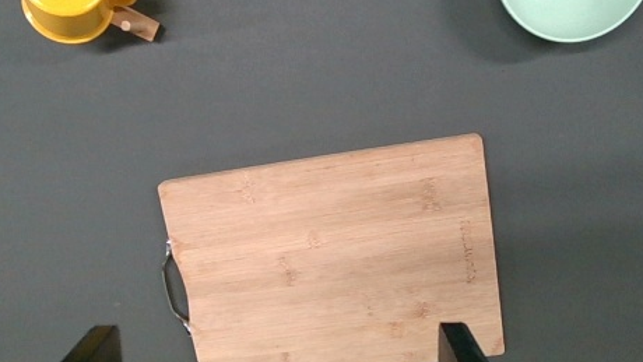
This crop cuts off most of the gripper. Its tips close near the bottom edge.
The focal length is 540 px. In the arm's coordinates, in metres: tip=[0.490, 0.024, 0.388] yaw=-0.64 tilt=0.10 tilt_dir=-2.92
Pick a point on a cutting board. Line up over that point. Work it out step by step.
Cutting board: pixel (333, 257)
Where the gripper would land: (330, 153)
Offset right in the image ≈ 0.002 m
Offset up in the image ≈ -0.108 m
Image right, in the arm's axes = (cos(yaw), sin(yaw)) = (cos(-0.64), sin(-0.64)) = (0.802, -0.597)
Image up, in the arm's axes = (-sin(yaw), cos(yaw)) = (0.597, 0.802)
Move = offset right × image right + offset up × image up = 0.002 × (0.802, -0.597) + (-0.108) × (0.597, 0.802) = (-0.063, -0.088) m
New position = tip + move = (0.490, 0.024) + (-0.063, -0.088) = (0.427, -0.064) m
Length of the move = √((-0.063)² + (-0.088)²) = 0.108 m
Lined up to begin with (within 0.02 m)? 0.108 ≥ 0.02, so no
